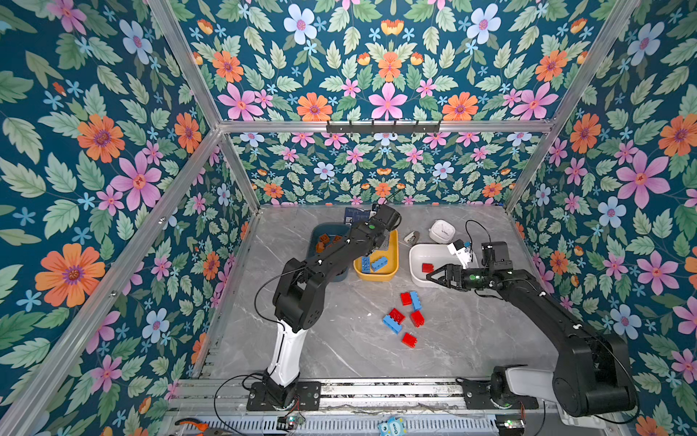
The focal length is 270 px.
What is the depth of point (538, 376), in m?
0.543
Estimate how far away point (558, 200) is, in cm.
95.5
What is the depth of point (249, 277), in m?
1.000
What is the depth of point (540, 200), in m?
1.053
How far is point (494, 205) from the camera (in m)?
1.256
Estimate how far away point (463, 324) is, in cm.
88.5
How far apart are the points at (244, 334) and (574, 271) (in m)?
1.113
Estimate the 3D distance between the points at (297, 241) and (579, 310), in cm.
103.7
